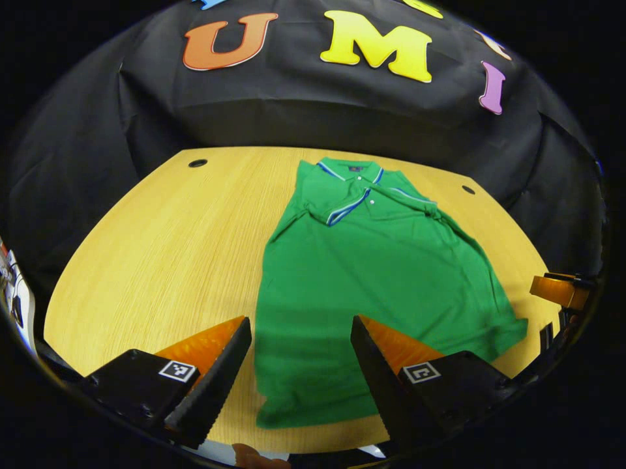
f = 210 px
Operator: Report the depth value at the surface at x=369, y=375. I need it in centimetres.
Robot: It's 9.2 cm away.
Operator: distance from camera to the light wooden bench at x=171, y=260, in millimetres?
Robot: Roughly 231 mm from the viewpoint.
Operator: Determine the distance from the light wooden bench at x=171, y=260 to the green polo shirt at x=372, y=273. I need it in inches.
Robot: I'd say 10.4 in.
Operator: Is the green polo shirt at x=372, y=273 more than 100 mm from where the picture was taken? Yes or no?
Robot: Yes
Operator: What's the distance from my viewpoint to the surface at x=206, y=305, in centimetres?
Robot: I'd estimate 19.3 cm.
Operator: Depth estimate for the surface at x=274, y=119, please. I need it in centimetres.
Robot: The surface at x=274, y=119 sits about 52.3 cm away.
